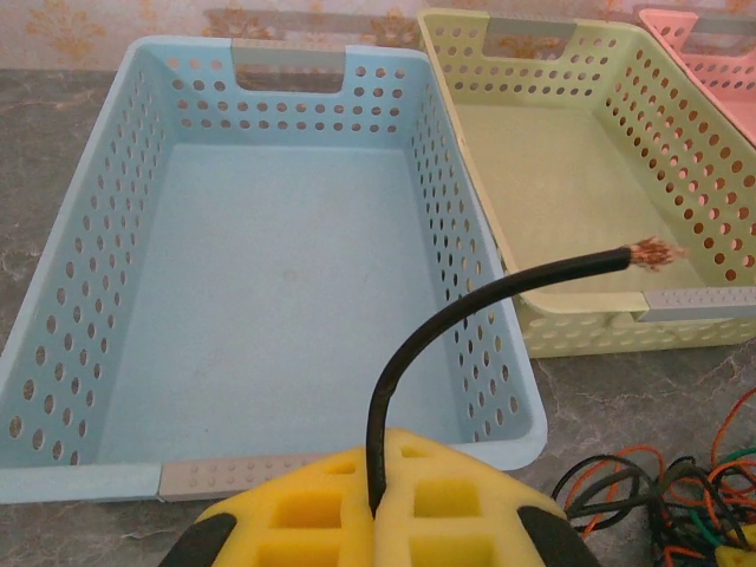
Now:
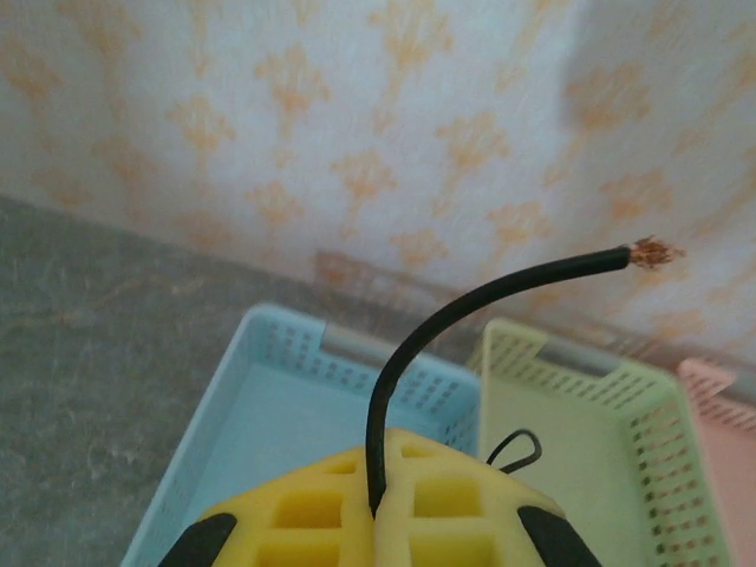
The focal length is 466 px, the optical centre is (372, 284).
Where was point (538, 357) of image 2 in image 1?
[486, 50]
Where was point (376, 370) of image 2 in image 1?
[310, 91]
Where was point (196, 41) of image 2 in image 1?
out of view
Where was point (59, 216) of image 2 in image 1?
out of view
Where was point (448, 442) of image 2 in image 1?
[416, 149]
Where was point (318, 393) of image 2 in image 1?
[259, 153]
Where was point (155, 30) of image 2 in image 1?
out of view
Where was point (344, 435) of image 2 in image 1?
[301, 180]
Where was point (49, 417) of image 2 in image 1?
out of view
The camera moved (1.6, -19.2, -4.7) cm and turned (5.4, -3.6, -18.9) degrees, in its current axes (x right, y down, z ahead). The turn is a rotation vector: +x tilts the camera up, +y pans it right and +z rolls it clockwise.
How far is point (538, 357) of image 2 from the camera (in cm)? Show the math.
Same point in image 1: (486, 50)
Lens distortion: small
Without the rotation = (486, 50) rotated by (-5.4, 3.6, 18.9) degrees = (574, 150)
Parallax in y = 150 - 357 = -207 px
Pixels from centre = 150 - 284 = -134 px
Depth = (focal length × move down - pixels from centre × move ahead) / parallax = (466 × (-19.2) - (-134) × (-4.7)) / (-207) = (-8947.2 - 629.8) / (-207) = -9577 / (-207) = 46.3 cm
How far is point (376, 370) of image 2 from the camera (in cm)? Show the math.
Same point in image 1: (310, 91)
Lens distortion: small
Without the rotation = (310, 91) rotated by (-5.4, 3.6, 18.9) degrees = (397, 136)
Parallax in y = 136 - 370 = -234 px
Pixels from centre = 136 - 284 = -148 px
Depth = (focal length × move down - pixels from centre × move ahead) / parallax = (466 × (-19.2) - (-148) × (-4.7)) / (-234) = (-8947.2 - 695.6) / (-234) = -9642.8 / (-234) = 41.2 cm
